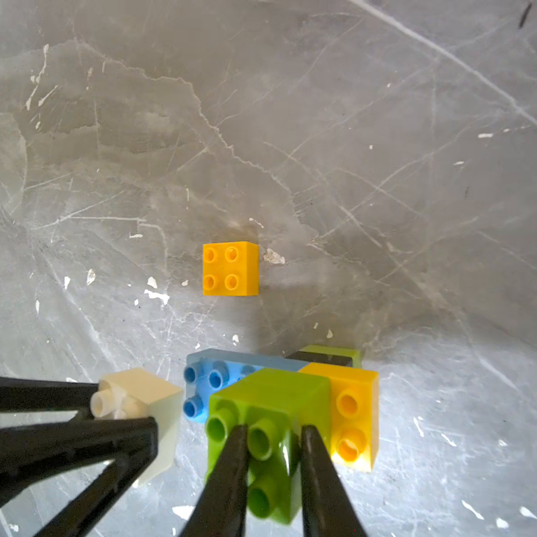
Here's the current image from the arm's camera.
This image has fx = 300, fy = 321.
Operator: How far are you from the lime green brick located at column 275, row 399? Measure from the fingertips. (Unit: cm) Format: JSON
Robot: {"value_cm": 1.4}
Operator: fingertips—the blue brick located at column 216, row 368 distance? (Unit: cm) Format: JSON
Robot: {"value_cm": 4.8}
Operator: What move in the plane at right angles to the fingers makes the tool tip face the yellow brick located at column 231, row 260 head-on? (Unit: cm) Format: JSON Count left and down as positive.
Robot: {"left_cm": 2.4, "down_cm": -1.5}
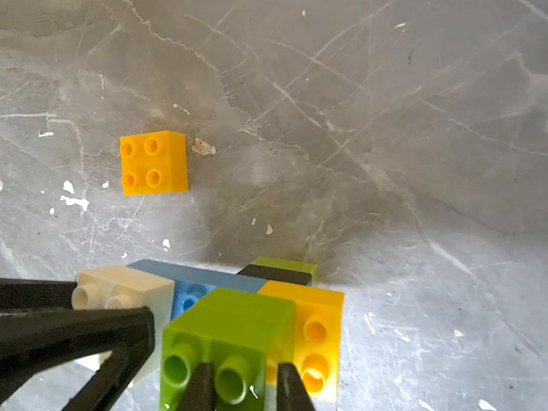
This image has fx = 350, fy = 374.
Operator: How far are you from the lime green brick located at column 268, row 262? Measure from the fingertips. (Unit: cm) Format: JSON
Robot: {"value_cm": 7.8}
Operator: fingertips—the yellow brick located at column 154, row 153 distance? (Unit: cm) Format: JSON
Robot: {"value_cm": 11.1}
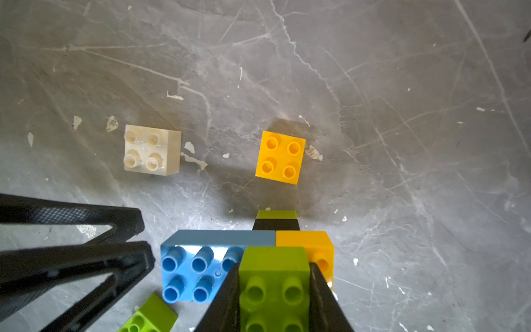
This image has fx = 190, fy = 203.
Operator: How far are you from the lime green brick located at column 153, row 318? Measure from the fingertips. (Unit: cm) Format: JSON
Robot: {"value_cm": 13.5}
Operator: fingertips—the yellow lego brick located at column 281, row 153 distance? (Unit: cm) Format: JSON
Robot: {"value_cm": 7.0}
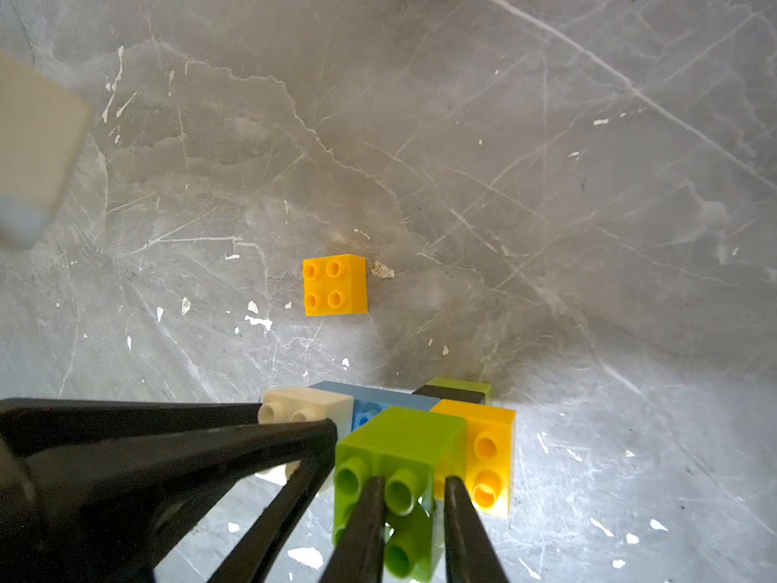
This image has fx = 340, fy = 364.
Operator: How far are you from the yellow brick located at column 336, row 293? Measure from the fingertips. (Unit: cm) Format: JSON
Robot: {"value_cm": 10.6}
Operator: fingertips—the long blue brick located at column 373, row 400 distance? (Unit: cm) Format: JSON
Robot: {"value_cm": 4.5}
